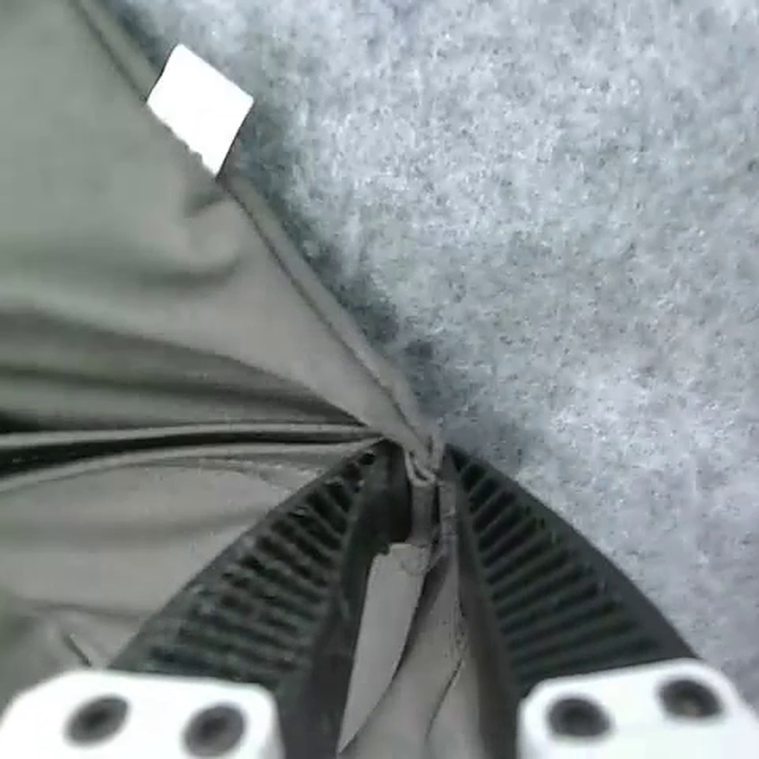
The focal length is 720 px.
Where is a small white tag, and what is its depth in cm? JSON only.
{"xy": [195, 101], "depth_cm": 12.2}
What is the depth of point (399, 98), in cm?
12.7
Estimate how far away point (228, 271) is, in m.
0.13
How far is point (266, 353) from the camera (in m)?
0.13
